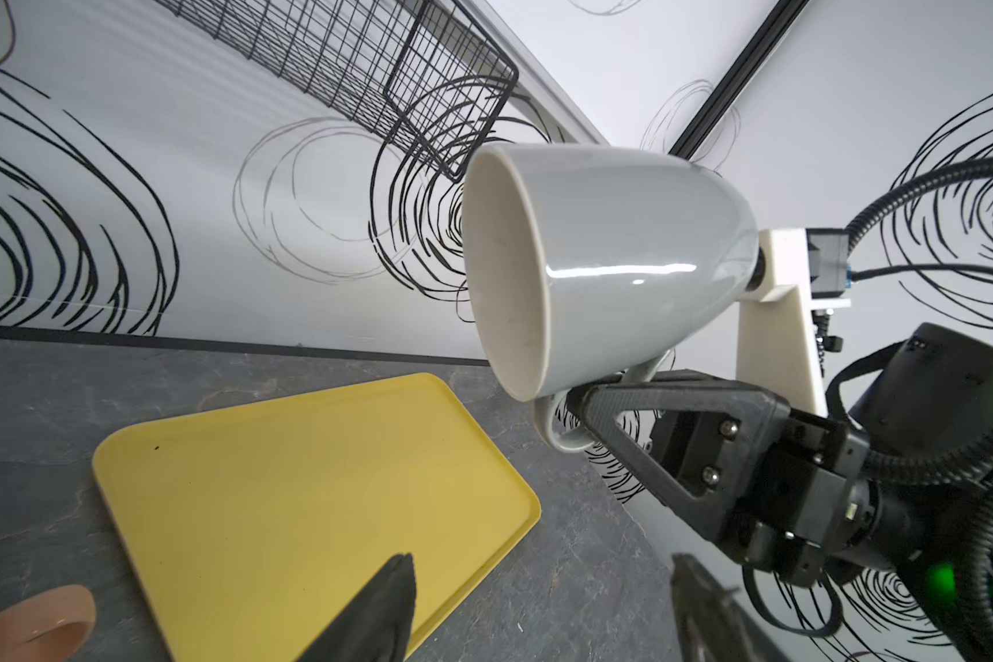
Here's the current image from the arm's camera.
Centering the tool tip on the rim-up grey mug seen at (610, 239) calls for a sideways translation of 0.8 inches to the right.
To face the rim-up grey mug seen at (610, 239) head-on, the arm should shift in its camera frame up.
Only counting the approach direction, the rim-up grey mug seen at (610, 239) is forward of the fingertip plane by 2.1 inches.
